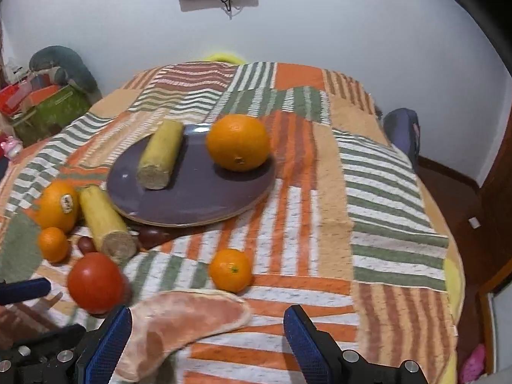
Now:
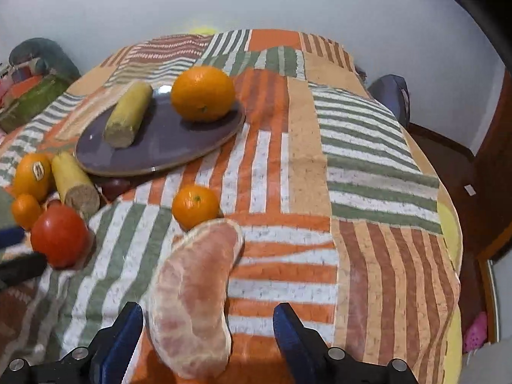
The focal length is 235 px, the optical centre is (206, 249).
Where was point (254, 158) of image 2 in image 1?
[286, 219]
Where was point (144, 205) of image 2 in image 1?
[182, 259]
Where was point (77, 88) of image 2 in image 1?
[100, 108]
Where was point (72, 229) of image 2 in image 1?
[110, 279]
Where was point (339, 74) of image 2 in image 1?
[360, 119]
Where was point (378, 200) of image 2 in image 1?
[393, 262]
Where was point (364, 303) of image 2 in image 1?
[375, 360]
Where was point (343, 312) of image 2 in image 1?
hidden
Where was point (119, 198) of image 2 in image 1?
[157, 249]
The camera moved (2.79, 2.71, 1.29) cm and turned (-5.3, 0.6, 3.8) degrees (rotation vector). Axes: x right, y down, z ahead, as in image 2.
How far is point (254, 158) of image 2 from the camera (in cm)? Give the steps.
In image 1: (286, 219)
Lens distortion: too large to triangulate
Depth ~ 19.3 cm
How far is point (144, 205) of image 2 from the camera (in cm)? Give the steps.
In image 1: (182, 259)
Lens distortion: small
Without the rotation = (182, 259) rotated by (5.3, -0.6, -3.8) degrees = (180, 239)
Shift in x = 180 - 144 = 36 px
Pixels from centre = 180 - 206 = -26 px
Depth = (focal length * move right - pixels from centre * move ahead) / shift = (235 * 2.79 - (-26) * 1.29) / 36 = (655.65 - (-33.54)) / 36 = 689.19 / 36 = 19.1 cm
